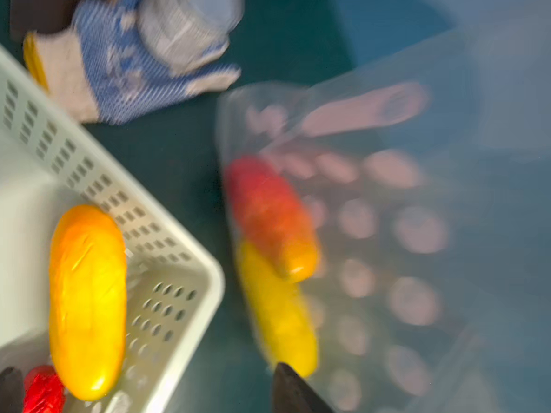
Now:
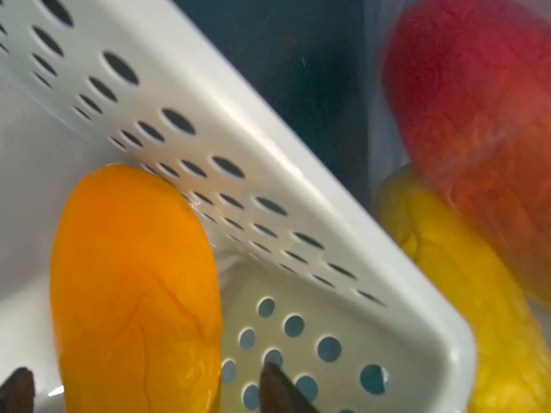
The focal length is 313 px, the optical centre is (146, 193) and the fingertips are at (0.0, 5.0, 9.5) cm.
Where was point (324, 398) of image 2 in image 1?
[174, 309]
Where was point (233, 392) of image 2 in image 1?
[138, 329]
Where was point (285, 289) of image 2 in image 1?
[165, 275]
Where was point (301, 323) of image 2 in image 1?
[170, 287]
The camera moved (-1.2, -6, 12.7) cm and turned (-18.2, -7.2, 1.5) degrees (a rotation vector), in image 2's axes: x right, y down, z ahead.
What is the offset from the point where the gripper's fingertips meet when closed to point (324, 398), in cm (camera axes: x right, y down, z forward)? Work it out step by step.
In image 1: (174, 309)
Lens distortion: small
Without the rotation = (174, 309) rotated by (18.2, 7.2, -1.5) degrees = (213, 204)
Shift in y = 204 - 398 = -194 px
Pixels from centre = 204 - 193 = 11 px
Depth = (focal length * move down - pixels from centre * move ahead) / shift = (313 * (-6) - 11 * 12.7) / (-194) = (-1878 - 139.7) / (-194) = -2017.7 / (-194) = 10.4 cm
Right of the camera ~ 6.0 cm
Down from the camera ~ 6.4 cm
From the fingertips = (right, down, depth) - fingertips = (6.0, 6.4, 10.4) - (0.0, 5.0, 9.5) = (6.0, 1.4, 0.9) cm
Would the fingertips close on that exact spot? no
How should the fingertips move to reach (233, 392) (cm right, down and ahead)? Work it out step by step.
In image 1: (138, 329)
Lens distortion: small
Without the rotation = (138, 329) rotated by (18.2, 7.2, -1.5) degrees = (179, 222)
Shift in y = 222 - 392 = -170 px
Pixels from centre = 222 - 193 = 29 px
Depth = (focal length * move down - pixels from centre * move ahead) / shift = (313 * (-6) - 29 * 12.7) / (-170) = (-1878 - 368.3) / (-170) = -2246.3 / (-170) = 13.2 cm
Right of the camera ~ 3.7 cm
Down from the camera ~ 7.8 cm
From the fingertips = (right, down, depth) - fingertips = (3.7, 7.8, 13.2) - (0.0, 5.0, 9.5) = (3.7, 2.8, 3.7) cm
Would the fingertips close on that exact spot? no
